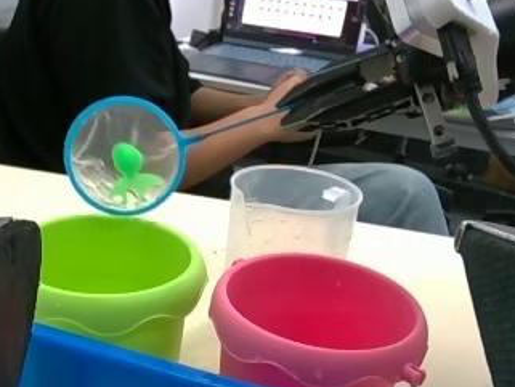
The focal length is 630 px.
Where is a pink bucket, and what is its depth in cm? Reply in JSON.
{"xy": [318, 328], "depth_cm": 38.4}
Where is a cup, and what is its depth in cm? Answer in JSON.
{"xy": [278, 217], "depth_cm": 39.4}
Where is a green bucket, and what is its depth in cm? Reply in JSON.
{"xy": [105, 272], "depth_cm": 40.8}
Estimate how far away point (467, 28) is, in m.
0.305
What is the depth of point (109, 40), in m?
0.897
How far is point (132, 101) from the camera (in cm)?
39.4
